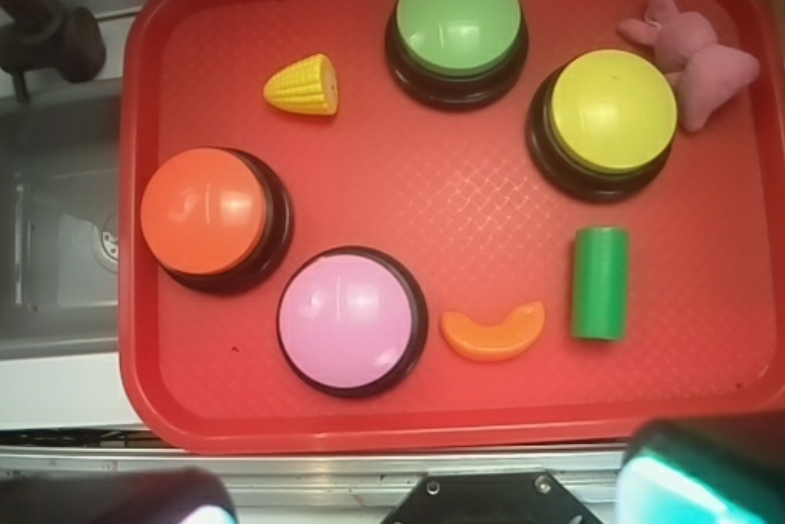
1. What's the actual width across the small yellow corn cob? Round it.
roughly 3 cm
2. Okay, and how long is the small yellow corn cob? Round it.
roughly 4 cm
3. How far is the pink soft toy @ column 693, row 59 located from the red tray @ column 770, row 251? Round it.
roughly 12 cm
4. From the small yellow corn cob @ column 304, row 85, how far is the orange-topped button @ column 205, row 212? Round it.
roughly 9 cm
5. I'd like the distance from the camera to the pink soft toy. Round it.
roughly 28 cm
